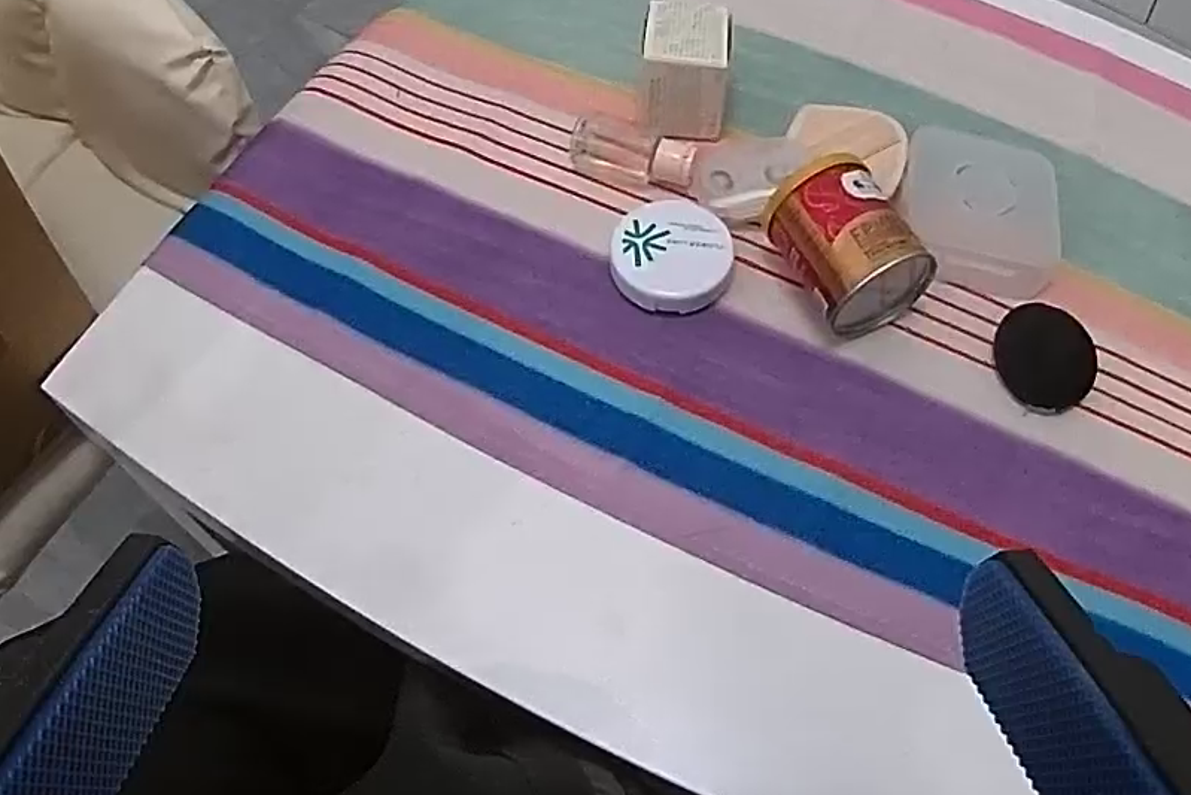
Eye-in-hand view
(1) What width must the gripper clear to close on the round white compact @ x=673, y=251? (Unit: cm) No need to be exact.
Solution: It's about 6cm across.
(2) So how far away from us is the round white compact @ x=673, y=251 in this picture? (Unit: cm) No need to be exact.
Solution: I'd estimate 41cm.
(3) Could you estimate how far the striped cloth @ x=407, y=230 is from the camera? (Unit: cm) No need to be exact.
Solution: The striped cloth @ x=407, y=230 sits about 45cm away.
